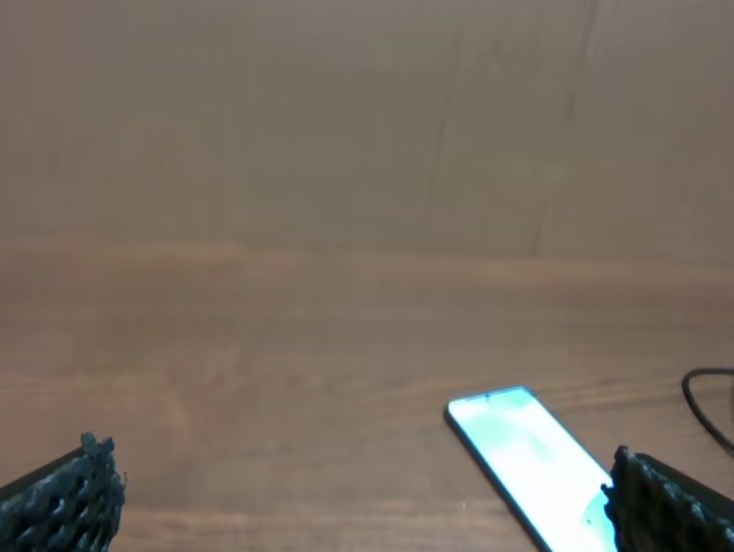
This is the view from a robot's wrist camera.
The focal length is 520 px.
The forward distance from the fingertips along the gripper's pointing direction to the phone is 7 inches.
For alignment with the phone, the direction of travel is right.
